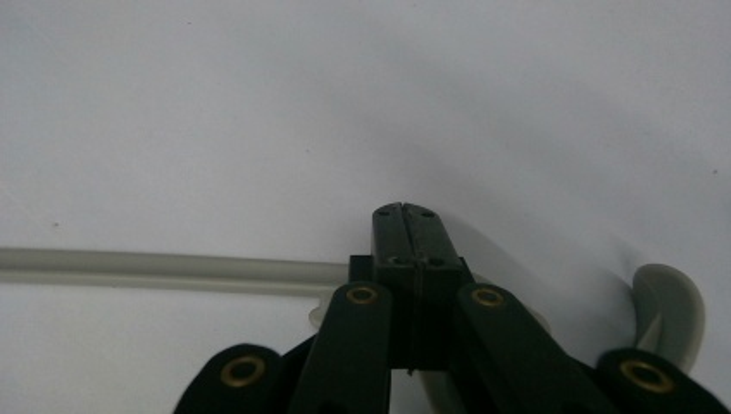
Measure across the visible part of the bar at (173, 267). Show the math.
True size ≈ 1.1 cm
Opposite edges: (172, 288), (174, 255)
Size in pixels = √((174 - 172)² + (288 - 255)²) = 33 px
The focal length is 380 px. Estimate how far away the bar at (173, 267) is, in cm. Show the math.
Distance from the camera = focal length × true size / size in pixels = 380 × 1.1 / 33 = 12.7 cm
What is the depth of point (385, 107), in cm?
13.6
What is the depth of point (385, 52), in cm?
14.3
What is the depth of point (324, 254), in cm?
12.0
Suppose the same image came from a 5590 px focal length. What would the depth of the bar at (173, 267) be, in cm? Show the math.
Distance from the camera = focal length × true size / size in pixels = 5590 × 1.1 / 33 = 186.3 cm
